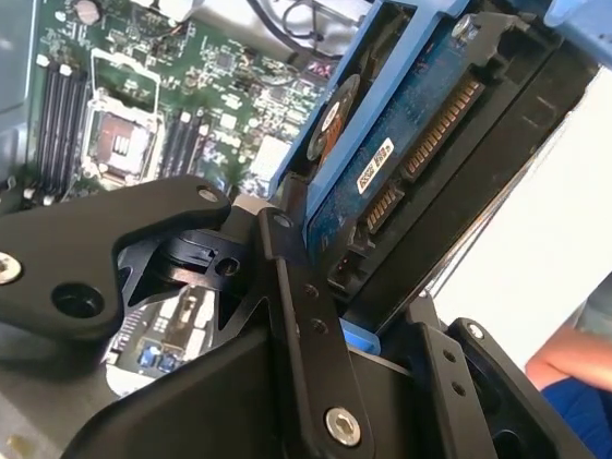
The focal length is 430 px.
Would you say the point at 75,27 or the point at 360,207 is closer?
the point at 360,207

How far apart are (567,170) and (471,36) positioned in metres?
0.47

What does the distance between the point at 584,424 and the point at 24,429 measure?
0.90 meters

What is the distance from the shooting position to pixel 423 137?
0.329 feet

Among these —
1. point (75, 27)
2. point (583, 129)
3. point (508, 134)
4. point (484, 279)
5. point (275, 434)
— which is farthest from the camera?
point (484, 279)

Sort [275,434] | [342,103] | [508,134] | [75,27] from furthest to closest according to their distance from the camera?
[75,27], [342,103], [508,134], [275,434]

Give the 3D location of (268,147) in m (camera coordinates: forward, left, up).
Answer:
(0.451, 0.038, 0.085)

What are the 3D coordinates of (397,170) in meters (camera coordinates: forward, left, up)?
(0.105, -0.022, 0.014)

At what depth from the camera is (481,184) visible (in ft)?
0.32

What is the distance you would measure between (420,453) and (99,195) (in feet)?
0.26

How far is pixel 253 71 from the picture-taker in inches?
16.39

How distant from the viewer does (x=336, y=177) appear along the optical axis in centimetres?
13.1

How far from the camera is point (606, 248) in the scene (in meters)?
0.54

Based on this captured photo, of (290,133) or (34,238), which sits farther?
(290,133)

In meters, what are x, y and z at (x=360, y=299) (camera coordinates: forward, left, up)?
(0.114, -0.014, -0.018)

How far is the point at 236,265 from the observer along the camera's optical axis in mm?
112

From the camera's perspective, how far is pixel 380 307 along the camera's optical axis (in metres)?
0.11

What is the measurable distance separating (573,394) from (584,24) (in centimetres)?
86.2

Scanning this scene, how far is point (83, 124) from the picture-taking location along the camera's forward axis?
0.45 meters

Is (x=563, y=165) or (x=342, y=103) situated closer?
(x=342, y=103)

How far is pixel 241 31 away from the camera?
1.327 ft

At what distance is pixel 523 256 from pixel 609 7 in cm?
52.5

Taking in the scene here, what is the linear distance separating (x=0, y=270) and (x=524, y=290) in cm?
61.5
